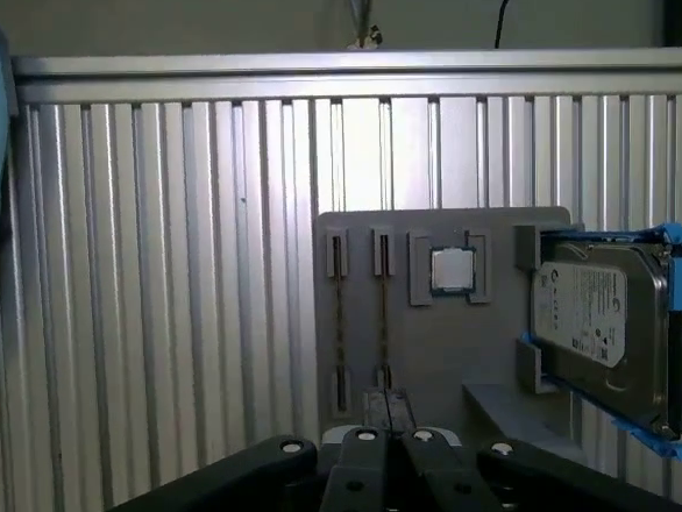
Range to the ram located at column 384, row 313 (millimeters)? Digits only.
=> 365
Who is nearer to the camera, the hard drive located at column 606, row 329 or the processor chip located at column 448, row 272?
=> hard drive
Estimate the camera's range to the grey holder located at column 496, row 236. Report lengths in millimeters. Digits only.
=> 367
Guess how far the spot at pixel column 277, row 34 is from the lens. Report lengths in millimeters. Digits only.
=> 816
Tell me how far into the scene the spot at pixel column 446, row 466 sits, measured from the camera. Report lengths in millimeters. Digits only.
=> 96
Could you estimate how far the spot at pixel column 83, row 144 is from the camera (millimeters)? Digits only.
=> 369
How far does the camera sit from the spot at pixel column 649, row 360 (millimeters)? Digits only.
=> 232
